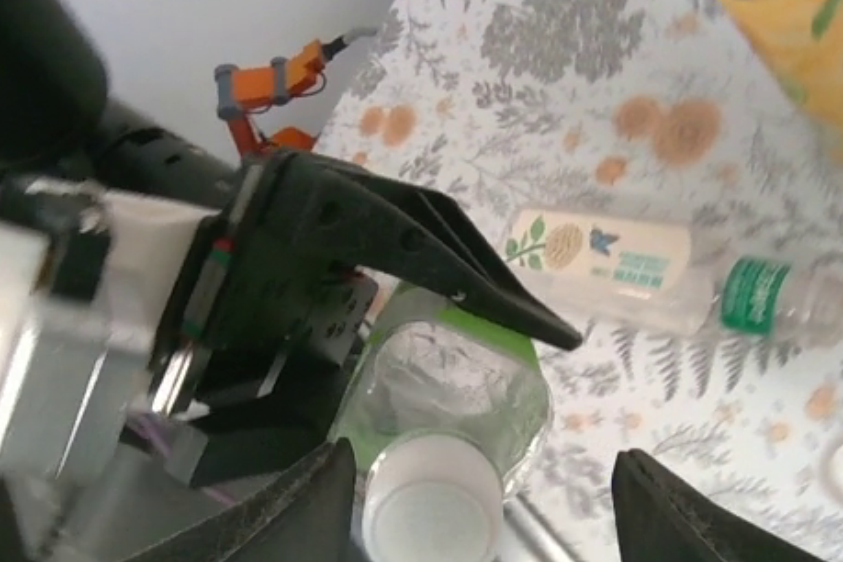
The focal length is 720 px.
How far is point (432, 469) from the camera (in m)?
0.159
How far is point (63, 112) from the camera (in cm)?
20.8
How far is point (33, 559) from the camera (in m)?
0.957
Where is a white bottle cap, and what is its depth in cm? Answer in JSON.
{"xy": [434, 520], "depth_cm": 15.9}
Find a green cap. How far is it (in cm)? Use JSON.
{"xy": [753, 296], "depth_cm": 37.0}
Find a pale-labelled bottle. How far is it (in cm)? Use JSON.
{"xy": [606, 259], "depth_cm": 40.8}
